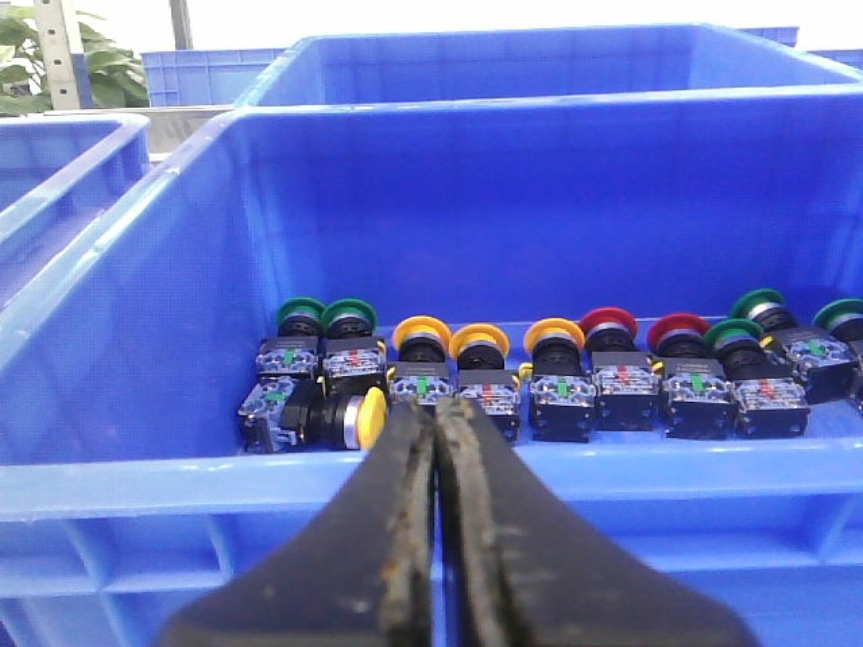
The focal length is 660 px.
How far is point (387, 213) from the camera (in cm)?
43.4
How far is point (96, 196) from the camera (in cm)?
33.4
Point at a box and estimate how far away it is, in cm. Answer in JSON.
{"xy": [411, 68], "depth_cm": 69.5}
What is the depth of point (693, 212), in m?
0.439
